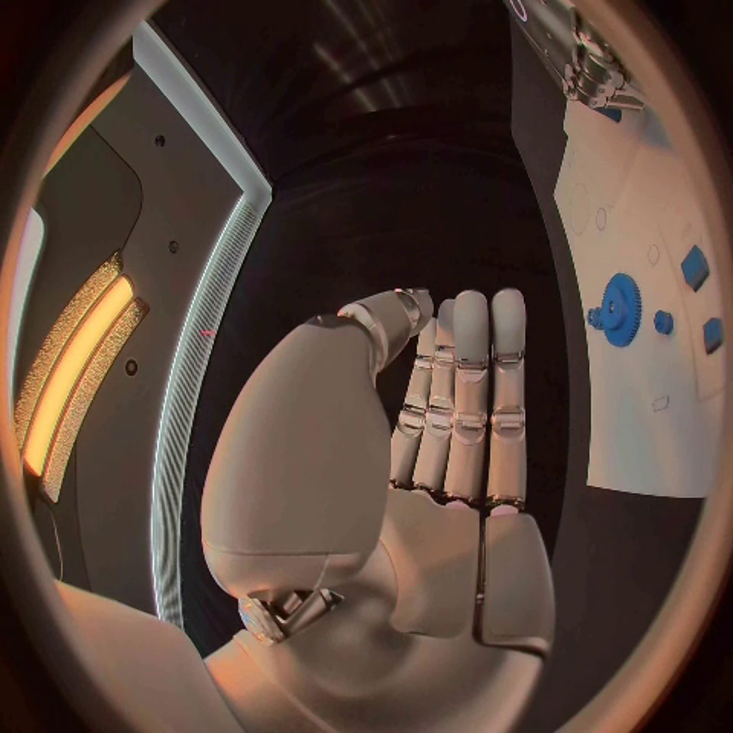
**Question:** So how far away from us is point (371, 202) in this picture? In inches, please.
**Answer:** 41.2 inches.

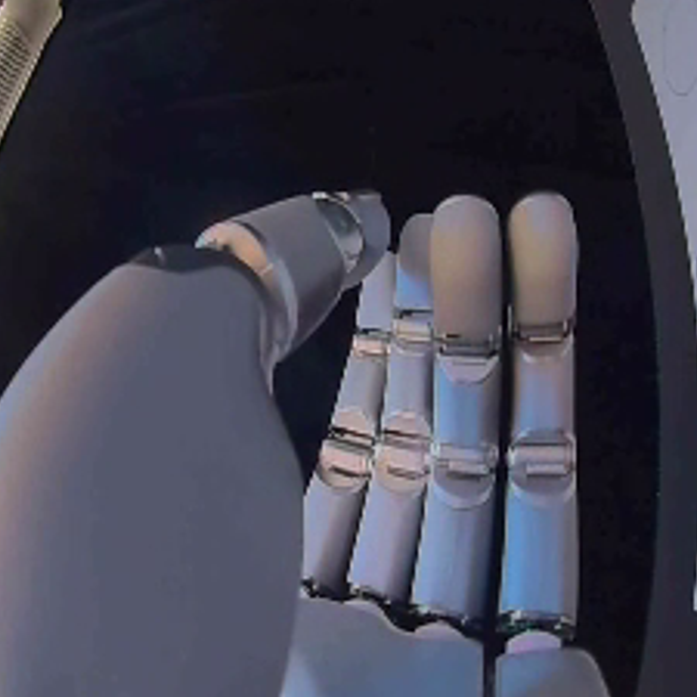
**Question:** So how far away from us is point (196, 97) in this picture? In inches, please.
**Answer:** 40.0 inches.

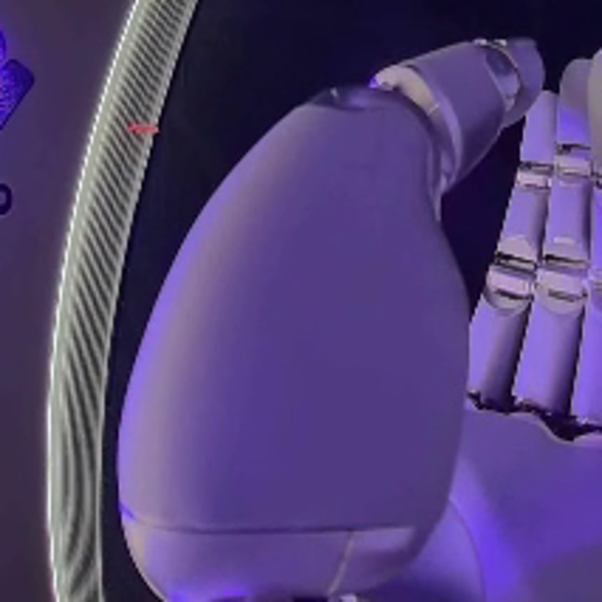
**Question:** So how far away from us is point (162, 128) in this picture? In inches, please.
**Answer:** 63.8 inches.

